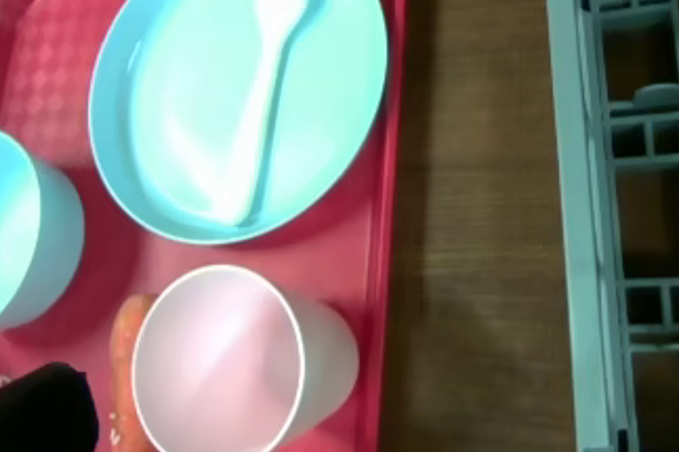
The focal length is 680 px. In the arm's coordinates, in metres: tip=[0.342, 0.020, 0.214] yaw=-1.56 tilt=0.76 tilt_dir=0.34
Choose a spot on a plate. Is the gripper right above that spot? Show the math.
Plate: at (196, 133)
Going straight down, the gripper lands at: (554, 364)
Error right in the image ≈ -0.194 m
Error up in the image ≈ 0.121 m
Image right, in the arm's axes = (cos(yaw), sin(yaw)) = (cos(-1.56), sin(-1.56)) = (0.011, -1.000)
Image up, in the arm's axes = (-sin(yaw), cos(yaw)) = (1.000, 0.011)
Move = error right × image right + error up × image up = -0.194 × (0.011, -1.000) + 0.121 × (1.000, 0.011) = (0.119, 0.195) m
Target = tip + move = (0.342, 0.020) + (0.119, 0.195) = (0.461, 0.215) m
Length of the move = √(0.119² + 0.195²) = 0.228 m
Lined up (within 0.02 m)? 0.228 ≥ 0.02, so no
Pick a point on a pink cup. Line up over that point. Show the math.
Pink cup: at (225, 368)
Going straight down, the gripper lands at: (554, 364)
Error right in the image ≈ -0.146 m
Error up in the image ≈ -0.003 m
Image right, in the arm's axes = (cos(yaw), sin(yaw)) = (cos(-1.56), sin(-1.56)) = (0.011, -1.000)
Image up, in the arm's axes = (-sin(yaw), cos(yaw)) = (1.000, 0.011)
Move = error right × image right + error up × image up = -0.146 × (0.011, -1.000) + (-0.003) × (1.000, 0.011) = (-0.005, 0.146) m
Target = tip + move = (0.342, 0.020) + (-0.005, 0.146) = (0.337, 0.166) m
Length of the move = √((-0.005)² + 0.146²) = 0.146 m
Lined up before the move (within 0.02 m)? 0.146 ≥ 0.02, so no
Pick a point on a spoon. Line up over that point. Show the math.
Spoon: at (268, 24)
Going straight down, the gripper lands at: (554, 364)
Error right in the image ≈ -0.150 m
Error up in the image ≈ 0.181 m
Image right, in the arm's axes = (cos(yaw), sin(yaw)) = (cos(-1.56), sin(-1.56)) = (0.011, -1.000)
Image up, in the arm's axes = (-sin(yaw), cos(yaw)) = (1.000, 0.011)
Move = error right × image right + error up × image up = -0.150 × (0.011, -1.000) + 0.181 × (1.000, 0.011) = (0.179, 0.152) m
Target = tip + move = (0.342, 0.020) + (0.179, 0.152) = (0.521, 0.172) m
Length of the move = √(0.179² + 0.152²) = 0.235 m
Lined up before the move (within 0.02 m)? 0.235 ≥ 0.02, so no
